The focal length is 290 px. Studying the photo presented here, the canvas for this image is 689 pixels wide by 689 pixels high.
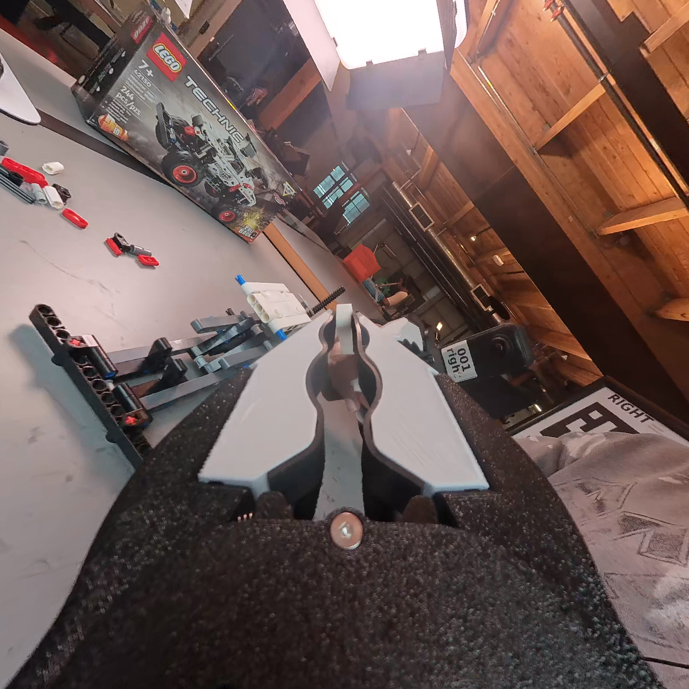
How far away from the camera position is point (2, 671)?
0.082 metres

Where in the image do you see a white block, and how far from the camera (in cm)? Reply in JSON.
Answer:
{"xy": [277, 304], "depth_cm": 21.4}

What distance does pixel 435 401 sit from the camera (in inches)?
3.32

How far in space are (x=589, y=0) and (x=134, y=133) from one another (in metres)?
3.142

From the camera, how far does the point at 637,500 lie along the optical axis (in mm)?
260

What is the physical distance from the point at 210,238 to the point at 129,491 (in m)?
0.436

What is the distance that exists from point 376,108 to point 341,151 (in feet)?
16.659

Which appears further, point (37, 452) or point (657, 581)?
point (657, 581)

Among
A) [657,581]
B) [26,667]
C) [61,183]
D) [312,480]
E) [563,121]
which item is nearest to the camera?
[26,667]

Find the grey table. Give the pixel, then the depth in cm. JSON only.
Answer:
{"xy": [93, 283], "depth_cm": 19.7}

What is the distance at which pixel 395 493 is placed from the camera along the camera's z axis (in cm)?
7.1

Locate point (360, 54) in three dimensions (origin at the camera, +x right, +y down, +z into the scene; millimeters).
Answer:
(33, -581, 579)

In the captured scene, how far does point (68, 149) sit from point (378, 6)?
541 mm

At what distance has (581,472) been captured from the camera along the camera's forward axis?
31.9 cm

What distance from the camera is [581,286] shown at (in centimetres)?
363.3

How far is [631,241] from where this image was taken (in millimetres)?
3409

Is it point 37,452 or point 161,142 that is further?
point 161,142

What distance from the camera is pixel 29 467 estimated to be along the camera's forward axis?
11.4cm

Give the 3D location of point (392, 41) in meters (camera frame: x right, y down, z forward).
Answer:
(0.086, -0.551, 0.525)
